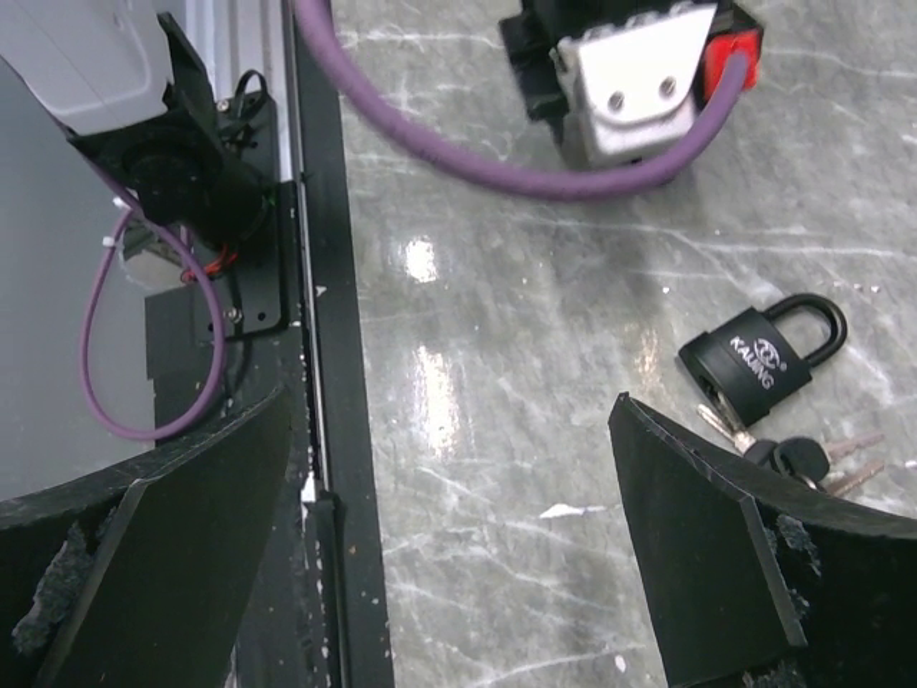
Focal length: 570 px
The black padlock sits 22.5 centimetres from the gripper's fingertips.
